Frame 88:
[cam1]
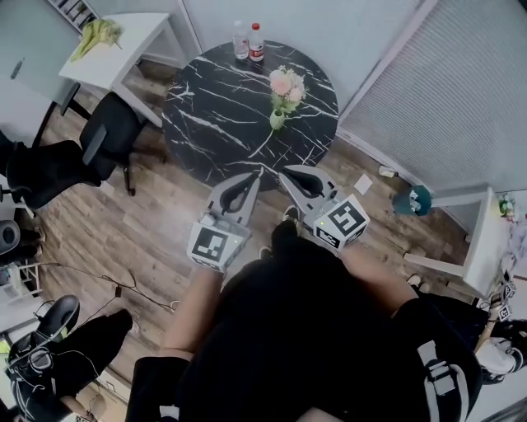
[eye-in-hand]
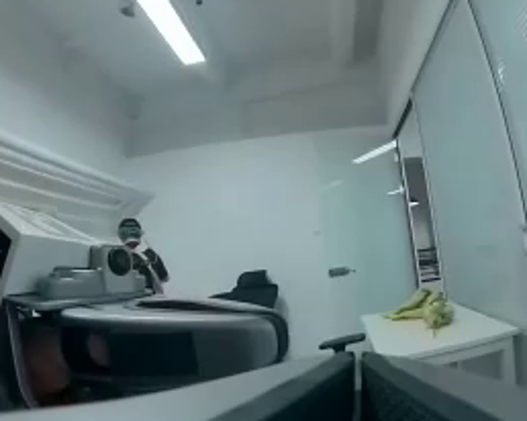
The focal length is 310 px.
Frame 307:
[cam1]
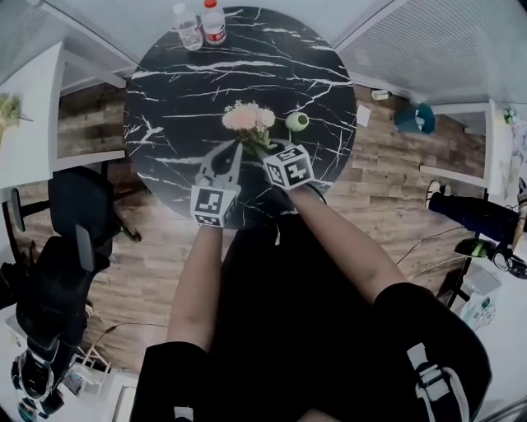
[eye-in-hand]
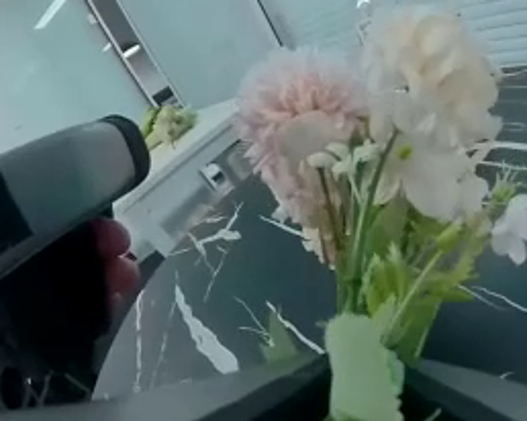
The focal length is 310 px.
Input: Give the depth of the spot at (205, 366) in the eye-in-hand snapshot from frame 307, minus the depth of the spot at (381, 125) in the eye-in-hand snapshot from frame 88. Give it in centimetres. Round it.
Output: -288 cm
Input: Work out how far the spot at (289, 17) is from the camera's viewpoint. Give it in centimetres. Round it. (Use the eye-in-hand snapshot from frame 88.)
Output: 285 cm
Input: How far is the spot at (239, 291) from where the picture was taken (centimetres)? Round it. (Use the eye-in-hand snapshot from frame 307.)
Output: 33 cm
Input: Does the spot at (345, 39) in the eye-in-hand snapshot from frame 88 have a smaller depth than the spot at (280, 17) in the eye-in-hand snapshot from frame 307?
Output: no
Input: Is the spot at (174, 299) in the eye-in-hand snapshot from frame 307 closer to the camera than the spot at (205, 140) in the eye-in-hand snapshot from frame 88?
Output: yes
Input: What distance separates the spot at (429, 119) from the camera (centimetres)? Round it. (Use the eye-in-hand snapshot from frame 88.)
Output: 183 cm
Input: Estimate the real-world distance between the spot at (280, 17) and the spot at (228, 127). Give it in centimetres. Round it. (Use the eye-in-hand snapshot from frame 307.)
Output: 37 cm
